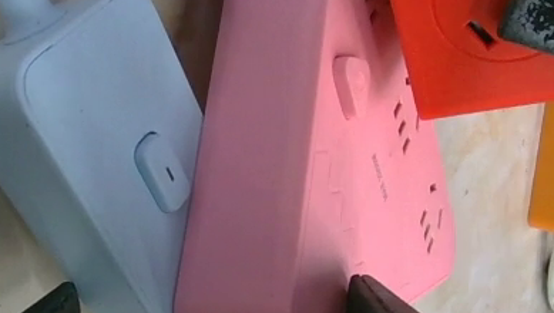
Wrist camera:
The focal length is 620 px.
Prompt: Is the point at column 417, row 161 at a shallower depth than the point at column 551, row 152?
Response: Yes

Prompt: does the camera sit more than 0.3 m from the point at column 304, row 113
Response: No

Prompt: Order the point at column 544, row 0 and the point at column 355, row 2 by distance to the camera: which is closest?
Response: point at column 544, row 0

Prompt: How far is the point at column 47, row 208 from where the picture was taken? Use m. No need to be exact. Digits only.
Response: 0.12

